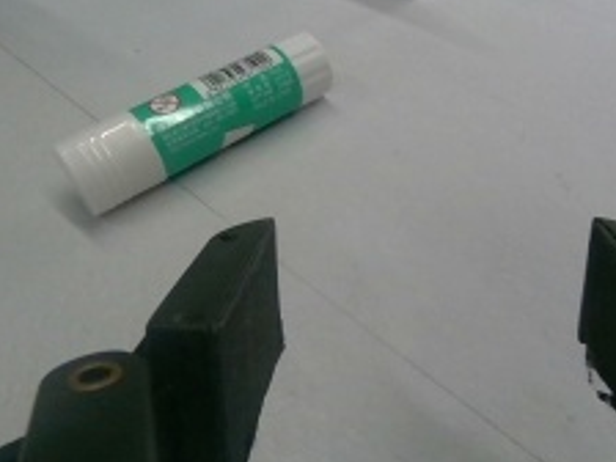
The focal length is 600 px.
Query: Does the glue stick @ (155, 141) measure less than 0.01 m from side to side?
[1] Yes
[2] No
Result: [2] No
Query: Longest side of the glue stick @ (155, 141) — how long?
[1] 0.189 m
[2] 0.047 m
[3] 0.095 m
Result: [3] 0.095 m
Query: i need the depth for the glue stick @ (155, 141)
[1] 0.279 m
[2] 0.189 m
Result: [2] 0.189 m
